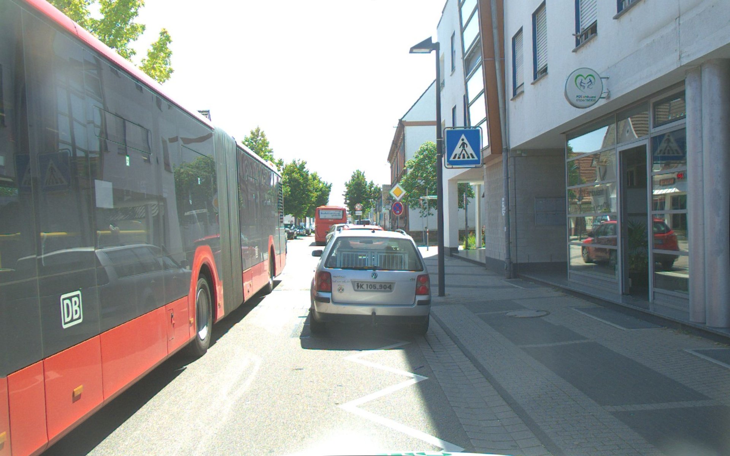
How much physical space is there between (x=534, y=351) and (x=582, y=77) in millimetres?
4493

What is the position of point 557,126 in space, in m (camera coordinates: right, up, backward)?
(3.71, 1.86, -12.19)

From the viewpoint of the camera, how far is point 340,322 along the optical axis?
26.2ft

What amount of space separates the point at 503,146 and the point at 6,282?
46.1 feet

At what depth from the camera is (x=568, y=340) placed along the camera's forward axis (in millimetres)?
7859

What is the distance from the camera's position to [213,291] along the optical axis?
791cm

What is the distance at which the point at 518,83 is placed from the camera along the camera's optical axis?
604 inches

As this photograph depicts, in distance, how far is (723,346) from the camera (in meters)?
6.82

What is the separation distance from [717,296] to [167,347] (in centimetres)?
620

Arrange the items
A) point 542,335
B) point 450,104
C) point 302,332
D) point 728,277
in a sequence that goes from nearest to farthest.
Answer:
point 728,277, point 542,335, point 302,332, point 450,104

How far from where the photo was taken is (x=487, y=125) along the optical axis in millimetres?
16090

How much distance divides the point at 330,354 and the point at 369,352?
0.49 meters

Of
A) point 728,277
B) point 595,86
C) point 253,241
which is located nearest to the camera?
point 728,277

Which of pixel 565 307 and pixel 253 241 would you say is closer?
pixel 565 307

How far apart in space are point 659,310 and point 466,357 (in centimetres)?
319

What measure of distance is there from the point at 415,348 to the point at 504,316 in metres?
2.78

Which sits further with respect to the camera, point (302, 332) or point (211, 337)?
point (302, 332)

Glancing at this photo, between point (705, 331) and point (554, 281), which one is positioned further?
point (554, 281)

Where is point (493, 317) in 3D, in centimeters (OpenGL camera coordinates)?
(200, -144, -1000)

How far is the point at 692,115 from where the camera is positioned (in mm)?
7627

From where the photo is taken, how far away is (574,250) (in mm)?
13039

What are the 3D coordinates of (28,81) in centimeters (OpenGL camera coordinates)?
(-222, 88, -398)

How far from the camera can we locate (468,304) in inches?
468
